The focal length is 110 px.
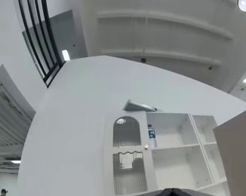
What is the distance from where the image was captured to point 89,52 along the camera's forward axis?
176.14 inches

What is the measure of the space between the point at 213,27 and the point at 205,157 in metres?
5.287

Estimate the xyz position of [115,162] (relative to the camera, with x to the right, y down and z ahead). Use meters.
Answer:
(-0.063, 0.363, 0.613)

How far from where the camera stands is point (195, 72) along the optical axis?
15.598ft

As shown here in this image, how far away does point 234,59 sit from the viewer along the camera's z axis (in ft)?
10.894

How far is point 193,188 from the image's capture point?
574 millimetres

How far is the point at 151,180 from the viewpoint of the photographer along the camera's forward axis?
1.656ft

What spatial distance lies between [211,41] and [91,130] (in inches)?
213.11

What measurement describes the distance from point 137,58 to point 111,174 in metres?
4.914

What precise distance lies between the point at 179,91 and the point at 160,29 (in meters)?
3.726

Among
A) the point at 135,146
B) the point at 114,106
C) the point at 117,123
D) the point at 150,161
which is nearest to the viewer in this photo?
the point at 150,161

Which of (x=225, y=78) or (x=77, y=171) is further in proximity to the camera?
(x=225, y=78)

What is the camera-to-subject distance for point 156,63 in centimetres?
493.9

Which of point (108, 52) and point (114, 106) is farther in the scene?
point (108, 52)

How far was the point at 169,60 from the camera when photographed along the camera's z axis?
471.4 centimetres

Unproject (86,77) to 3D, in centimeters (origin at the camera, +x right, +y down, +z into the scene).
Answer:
(-55.7, -32.0, 187.8)

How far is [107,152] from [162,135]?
21.88 inches

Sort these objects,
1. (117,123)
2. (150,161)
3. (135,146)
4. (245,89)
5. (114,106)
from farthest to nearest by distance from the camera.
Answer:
1. (245,89)
2. (114,106)
3. (117,123)
4. (135,146)
5. (150,161)

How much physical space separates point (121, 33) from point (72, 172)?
187.74 inches

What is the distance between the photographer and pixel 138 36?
14.630 ft

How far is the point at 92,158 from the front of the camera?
914mm

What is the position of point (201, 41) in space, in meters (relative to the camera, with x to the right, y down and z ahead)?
(2.903, -2.580, 3.926)

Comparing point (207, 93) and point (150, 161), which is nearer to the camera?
point (150, 161)
